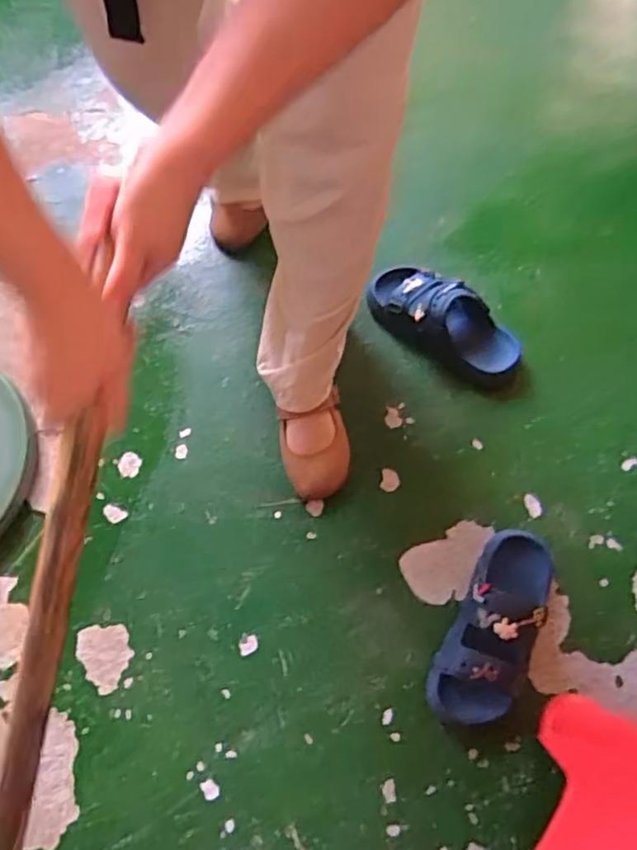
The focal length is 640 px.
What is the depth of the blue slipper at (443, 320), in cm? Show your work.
Edges: (375, 277), (518, 367)
Real size parallel to the image plane ≈ 25.1 cm
Apparent size = sqrt((518 - 375)^2 + (367 - 277)^2) = 169 px
Distance = focal length * real size / apparent size = 640 * 25.1 / 169 = 95.1 cm
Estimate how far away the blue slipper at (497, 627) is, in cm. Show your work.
Edges: (535, 536), (450, 723)
Real size parallel to the image plane ≈ 24.8 cm
Apparent size = sqrt((535 - 450)^2 + (723 - 536)^2) = 205 px
Distance = focal length * real size / apparent size = 640 * 24.8 / 205 = 77.4 cm
